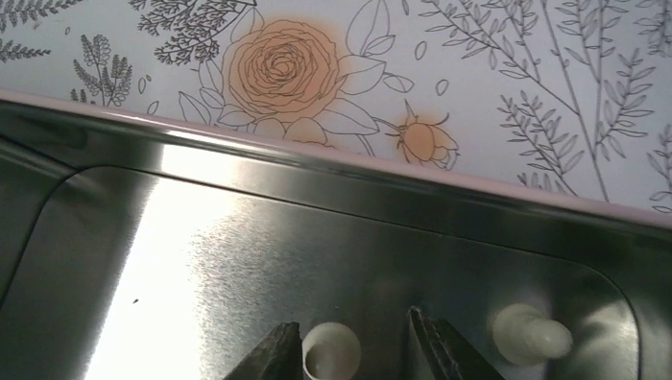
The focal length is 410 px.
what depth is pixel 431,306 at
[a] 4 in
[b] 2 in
a

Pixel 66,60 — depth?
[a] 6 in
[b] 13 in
a

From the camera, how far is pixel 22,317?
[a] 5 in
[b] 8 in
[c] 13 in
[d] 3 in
a

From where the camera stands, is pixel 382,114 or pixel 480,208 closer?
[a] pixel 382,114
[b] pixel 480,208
b

